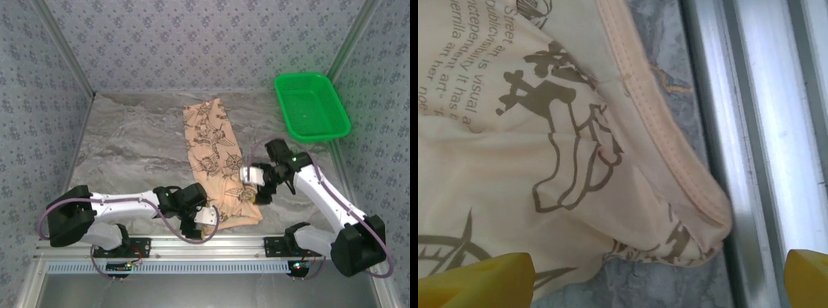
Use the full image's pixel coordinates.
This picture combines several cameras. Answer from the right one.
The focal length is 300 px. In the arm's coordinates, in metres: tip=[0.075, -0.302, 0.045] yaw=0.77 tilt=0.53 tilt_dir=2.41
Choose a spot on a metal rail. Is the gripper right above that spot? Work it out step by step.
Metal rail: pixel (772, 125)
Where the gripper would land: (659, 249)
Error right in the image ≈ 0.047 m
Error up in the image ≈ 0.050 m
Image right, in the arm's axes = (cos(yaw), sin(yaw)) = (cos(0.77), sin(0.77)) = (0.718, 0.696)
Image up, in the arm's axes = (-sin(yaw), cos(yaw)) = (-0.696, 0.718)
Move = error right · image right + error up · image up = 0.047 · (0.718, 0.696) + 0.050 · (-0.696, 0.718) = (-0.001, 0.069) m
New position = tip + move = (0.075, -0.302) + (-0.001, 0.069) = (0.074, -0.233) m
Length of the move = √((-0.001)² + 0.069²) = 0.069 m
Lined up (within 0.02 m)? 0.069 ≥ 0.02, so no
